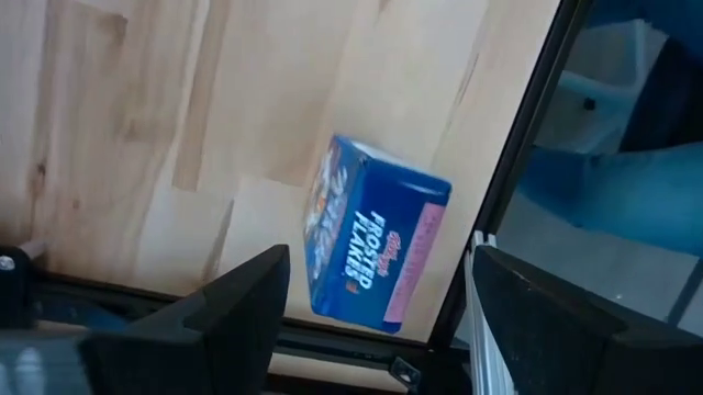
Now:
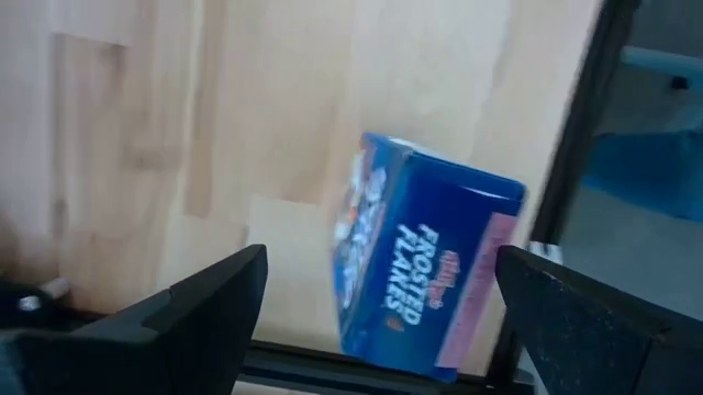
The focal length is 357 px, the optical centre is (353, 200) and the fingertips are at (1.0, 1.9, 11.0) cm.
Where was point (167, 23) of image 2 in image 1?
[173, 4]
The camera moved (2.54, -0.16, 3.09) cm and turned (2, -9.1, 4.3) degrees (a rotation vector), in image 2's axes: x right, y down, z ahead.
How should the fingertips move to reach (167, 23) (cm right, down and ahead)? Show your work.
Same point in image 1: (173, 4)
Lens distortion: small
Corrected for the turn = (173, 4) rotated by (-2, 9.1, -4.3) degrees = (229, 43)
Shift in x = 229 - 167 = 62 px
Pixels from centre = 229 - 353 = -124 px
Depth = (focal length · move right - pixels from centre · move ahead) / shift = (357 · 2.54 - (-124) · 3.09) / 62 = (906.78 - (-383.16)) / 62 = 1289.94 / 62 = 20.8 cm
Right of the camera ≈ -11.0 cm
Down from the camera ≈ -10.5 cm
Offset = (right, down, depth) - fingertips = (-11.0, -10.5, 20.8) - (1.0, 1.9, 11.0) = (-12.0, -12.4, 9.8) cm
Between the fingers? no
